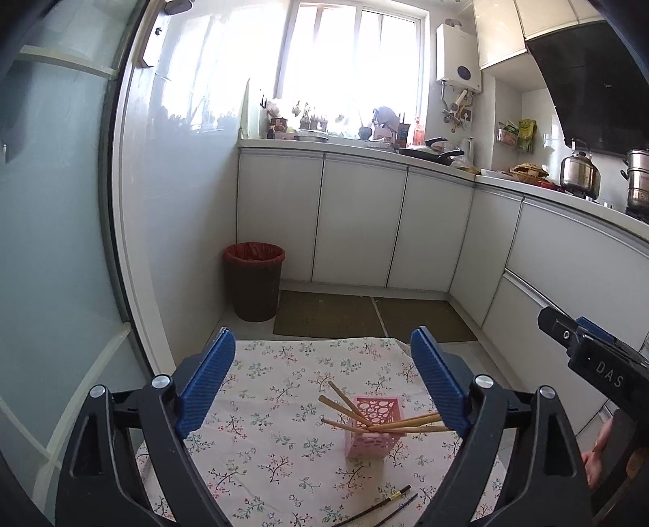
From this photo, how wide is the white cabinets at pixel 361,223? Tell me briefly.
15.7 inches or so.
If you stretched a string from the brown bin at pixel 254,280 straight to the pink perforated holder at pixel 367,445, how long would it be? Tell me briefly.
Roughly 31.8 inches in a straight line.
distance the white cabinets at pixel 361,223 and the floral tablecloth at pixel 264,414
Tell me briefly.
Close to 38.6 inches.
